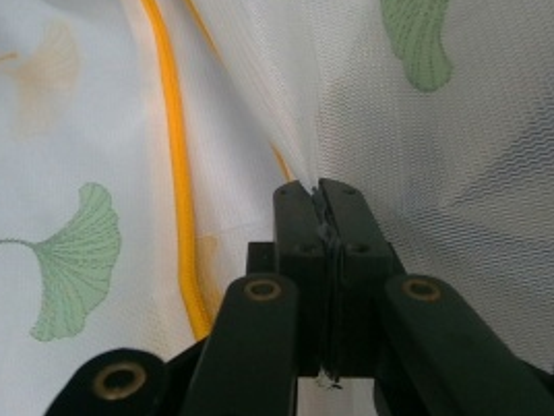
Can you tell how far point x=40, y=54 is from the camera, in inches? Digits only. 7.4
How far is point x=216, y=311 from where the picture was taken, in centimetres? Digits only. 14.9
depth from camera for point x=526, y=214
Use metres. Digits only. 0.111
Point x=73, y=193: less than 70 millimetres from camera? No.
